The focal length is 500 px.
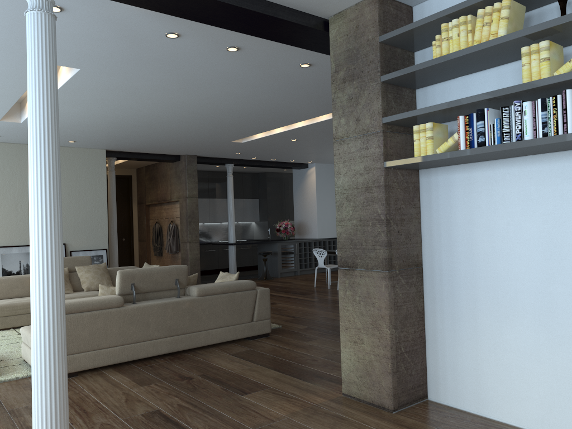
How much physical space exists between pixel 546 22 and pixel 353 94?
142 cm

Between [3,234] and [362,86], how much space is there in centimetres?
773

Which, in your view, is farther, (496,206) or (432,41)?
(432,41)

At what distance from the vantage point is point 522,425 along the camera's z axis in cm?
318

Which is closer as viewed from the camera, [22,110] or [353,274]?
[353,274]

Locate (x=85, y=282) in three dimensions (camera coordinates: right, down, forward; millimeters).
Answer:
(-3226, 1090, 7958)

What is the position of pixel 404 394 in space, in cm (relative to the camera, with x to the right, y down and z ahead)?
(86, 130, 358)

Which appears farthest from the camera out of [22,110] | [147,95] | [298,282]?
[298,282]

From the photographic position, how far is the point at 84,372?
15.6ft

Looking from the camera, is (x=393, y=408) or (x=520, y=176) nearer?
(x=520, y=176)

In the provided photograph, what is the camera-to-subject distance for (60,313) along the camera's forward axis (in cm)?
278

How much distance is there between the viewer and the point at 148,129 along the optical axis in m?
8.19

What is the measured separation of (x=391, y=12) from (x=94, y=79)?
3.31 meters

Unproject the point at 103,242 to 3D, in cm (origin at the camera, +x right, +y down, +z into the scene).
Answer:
(-366, 55, 991)

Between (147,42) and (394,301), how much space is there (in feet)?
9.94

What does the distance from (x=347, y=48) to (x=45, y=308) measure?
2.75 metres

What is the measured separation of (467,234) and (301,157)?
352 inches

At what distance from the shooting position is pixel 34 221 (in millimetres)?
2742

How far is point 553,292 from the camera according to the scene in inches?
119

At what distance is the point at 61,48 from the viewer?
4.42 meters

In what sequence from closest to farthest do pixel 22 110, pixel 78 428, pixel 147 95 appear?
pixel 78 428 < pixel 147 95 < pixel 22 110

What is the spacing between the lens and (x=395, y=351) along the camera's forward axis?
3533 millimetres

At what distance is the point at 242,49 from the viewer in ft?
15.1
